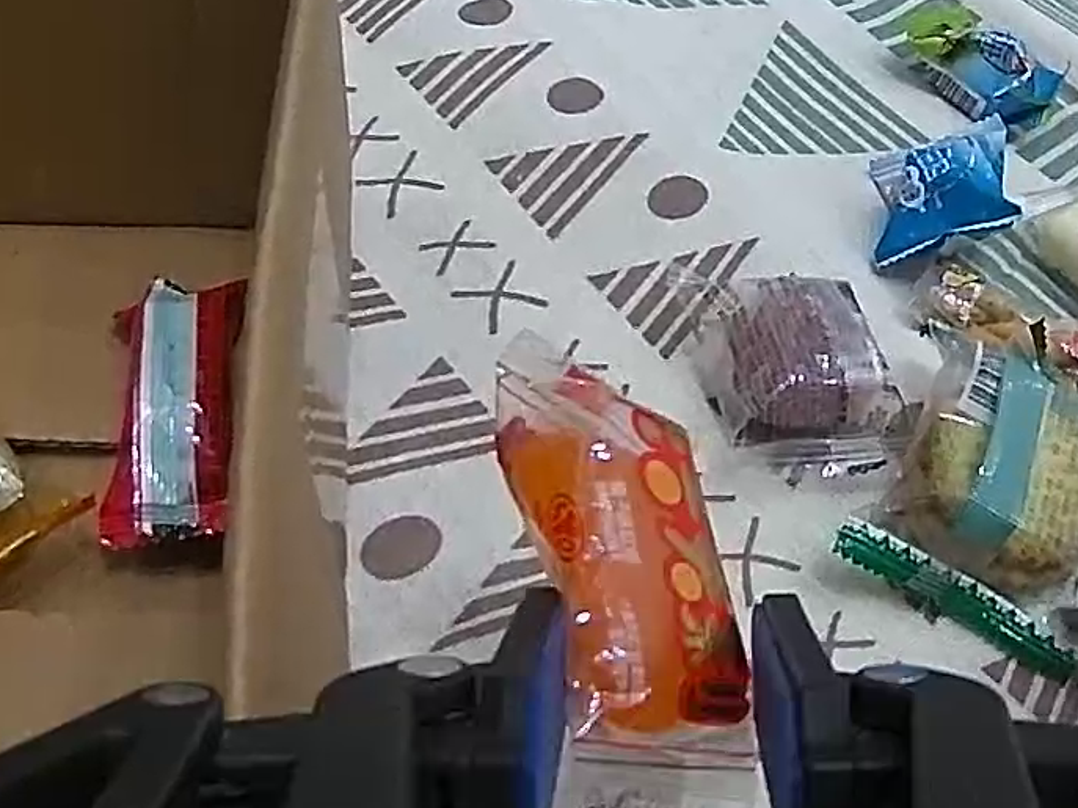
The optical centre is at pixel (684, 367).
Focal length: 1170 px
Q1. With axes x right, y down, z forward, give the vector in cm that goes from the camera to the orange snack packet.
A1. (-0.4, 2.6, 15.2)

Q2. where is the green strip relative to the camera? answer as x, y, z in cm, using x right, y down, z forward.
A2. (6.5, 5.7, 25.5)

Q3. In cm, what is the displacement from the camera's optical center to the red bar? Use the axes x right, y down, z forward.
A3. (-10.0, 1.4, 22.4)

